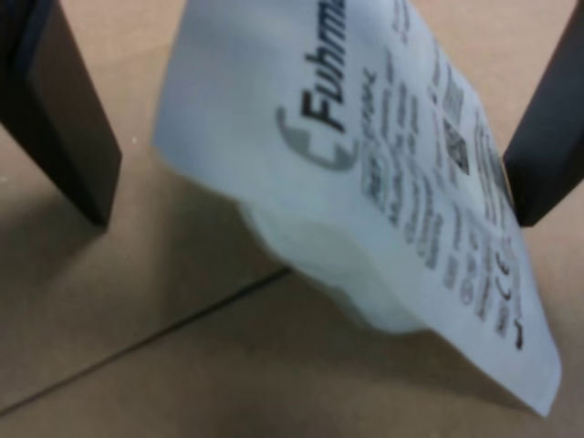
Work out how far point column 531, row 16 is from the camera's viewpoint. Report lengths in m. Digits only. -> 0.177
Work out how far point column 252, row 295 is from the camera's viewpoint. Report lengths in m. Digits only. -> 0.108
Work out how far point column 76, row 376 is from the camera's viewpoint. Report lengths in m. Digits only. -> 0.095
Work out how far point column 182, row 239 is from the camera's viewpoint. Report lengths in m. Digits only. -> 0.114
